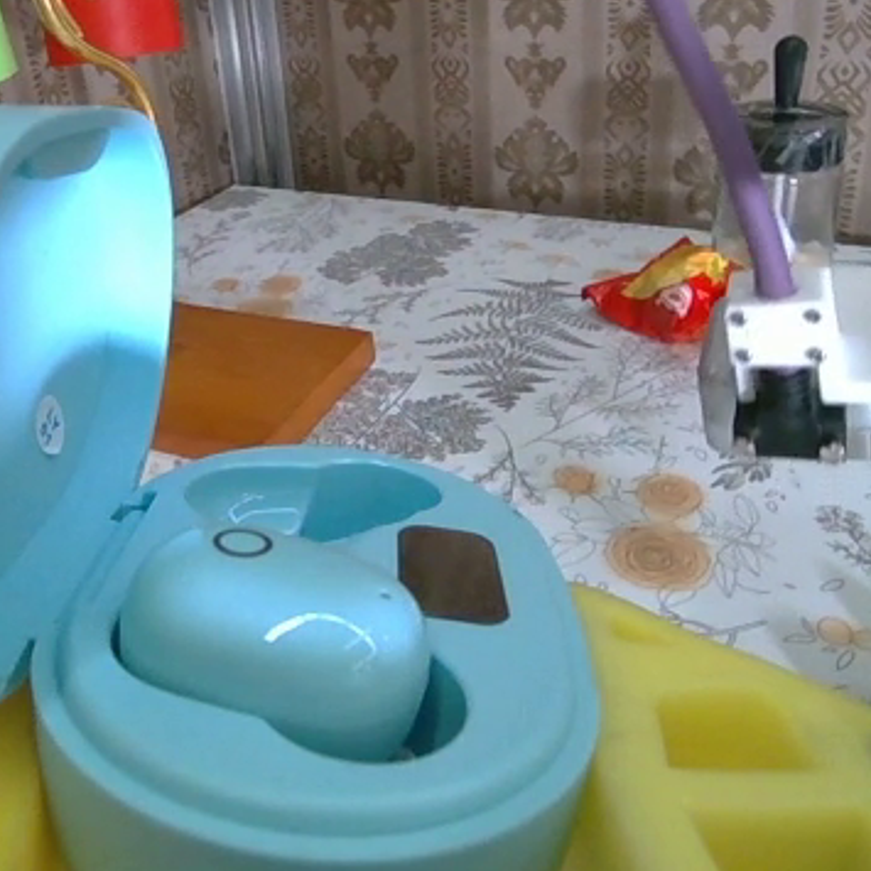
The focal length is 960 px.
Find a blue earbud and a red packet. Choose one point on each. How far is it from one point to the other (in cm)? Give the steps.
Blue earbud: pixel (273, 626), depth ~ 6.0 cm
Red packet: pixel (666, 303), depth ~ 51.4 cm
Difference in the image plane ~ 19.7 cm
Depth difference = 51.4 - 6.0 = 45.4 cm
Distance = sqrt(difference in the image plane**2 + depth difference**2) = sqrt(19.7**2 + 45.4**2) = 49.5 cm
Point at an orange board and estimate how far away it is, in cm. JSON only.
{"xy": [256, 381], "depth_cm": 50.0}
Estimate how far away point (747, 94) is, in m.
0.661
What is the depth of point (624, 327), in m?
0.542
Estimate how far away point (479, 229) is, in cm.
70.6
